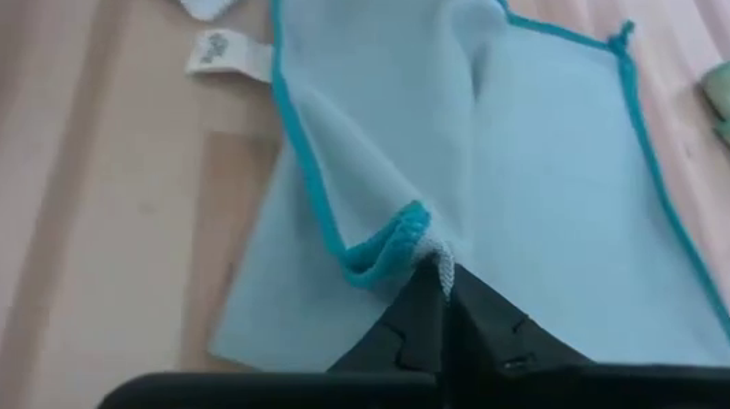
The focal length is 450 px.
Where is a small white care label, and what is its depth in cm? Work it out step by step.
Position in the image: (226, 52)
Edge pixels: (194, 49), (271, 59)
Size in the image = √((271 - 194)² + (59 - 49)²) = 78 px
Actual size ≈ 3.0 cm
Distance = focal length × actual size / size in the image = 450 × 3.0 / 78 = 17.3 cm
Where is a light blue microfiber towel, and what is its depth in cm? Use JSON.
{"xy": [466, 159], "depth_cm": 18.8}
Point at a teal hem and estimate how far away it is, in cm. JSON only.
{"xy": [615, 45], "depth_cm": 28.3}
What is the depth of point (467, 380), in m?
0.074
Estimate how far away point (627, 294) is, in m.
0.205
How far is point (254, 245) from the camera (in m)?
0.152
